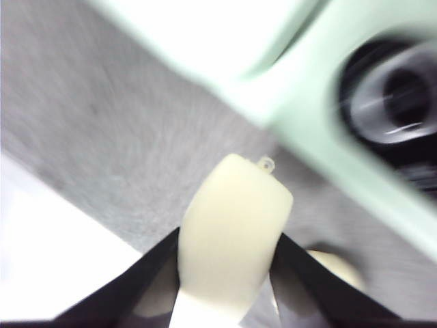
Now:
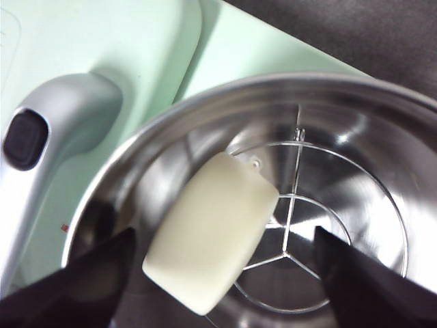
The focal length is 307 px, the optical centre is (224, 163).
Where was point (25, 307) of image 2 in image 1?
on the gripper
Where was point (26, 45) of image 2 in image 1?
out of view
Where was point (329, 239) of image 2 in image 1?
on the gripper
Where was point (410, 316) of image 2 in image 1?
on the gripper
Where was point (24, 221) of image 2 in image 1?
out of view
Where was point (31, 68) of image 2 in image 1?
out of view
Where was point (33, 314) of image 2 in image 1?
on the gripper
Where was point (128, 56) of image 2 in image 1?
out of view
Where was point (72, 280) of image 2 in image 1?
on the gripper
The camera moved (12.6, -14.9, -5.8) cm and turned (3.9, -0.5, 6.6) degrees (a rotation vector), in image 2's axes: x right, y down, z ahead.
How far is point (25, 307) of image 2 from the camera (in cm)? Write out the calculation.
Match in image 1: it moves with the camera, so can't triangulate
Depth by eye ≈ 7.1 cm
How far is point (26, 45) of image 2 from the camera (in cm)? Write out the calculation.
Match in image 1: out of view, so can't triangulate
Depth by eye ≈ 13.4 cm
